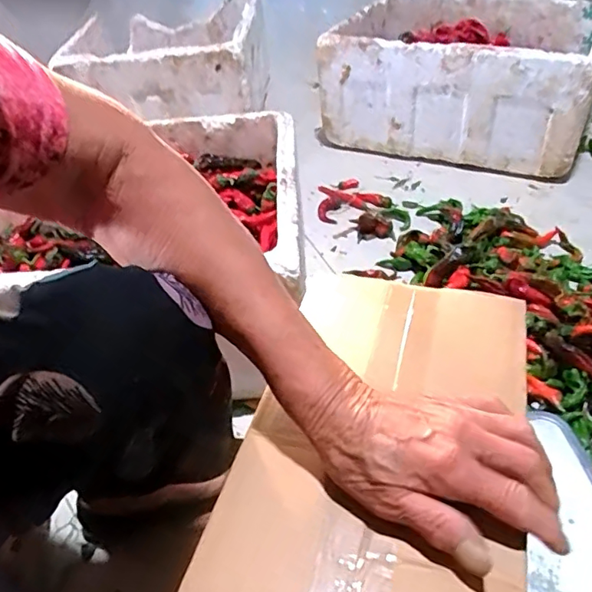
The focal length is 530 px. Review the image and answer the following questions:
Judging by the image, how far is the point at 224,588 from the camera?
276mm

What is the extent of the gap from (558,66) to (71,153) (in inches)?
38.56

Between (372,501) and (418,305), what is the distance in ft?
0.649

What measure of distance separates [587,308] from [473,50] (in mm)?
564

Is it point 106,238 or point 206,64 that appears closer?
point 106,238

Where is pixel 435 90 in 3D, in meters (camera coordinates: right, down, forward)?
(0.287, -0.415, 1.105)

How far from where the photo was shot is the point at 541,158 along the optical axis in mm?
1116

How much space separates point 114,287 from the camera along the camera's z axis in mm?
301

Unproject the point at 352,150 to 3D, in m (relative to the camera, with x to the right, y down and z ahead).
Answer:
(0.135, -0.339, 1.280)

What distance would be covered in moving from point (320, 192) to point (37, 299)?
92.1 cm

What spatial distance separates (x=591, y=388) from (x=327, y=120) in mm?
882

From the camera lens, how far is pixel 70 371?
0.886 ft

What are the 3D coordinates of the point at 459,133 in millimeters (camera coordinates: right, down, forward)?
(345, -337, 1126)

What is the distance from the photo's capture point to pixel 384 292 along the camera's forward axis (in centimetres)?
45.0

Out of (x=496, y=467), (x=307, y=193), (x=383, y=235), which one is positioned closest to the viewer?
(x=496, y=467)

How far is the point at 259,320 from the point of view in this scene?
1.051 feet

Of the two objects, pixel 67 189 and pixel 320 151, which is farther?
pixel 320 151

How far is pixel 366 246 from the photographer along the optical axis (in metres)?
1.021

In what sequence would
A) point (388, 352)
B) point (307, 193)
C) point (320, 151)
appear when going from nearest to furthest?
point (388, 352), point (307, 193), point (320, 151)

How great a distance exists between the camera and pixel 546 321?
725 millimetres

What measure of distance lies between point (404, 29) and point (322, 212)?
2.116ft

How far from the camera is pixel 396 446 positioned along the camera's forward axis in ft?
0.936
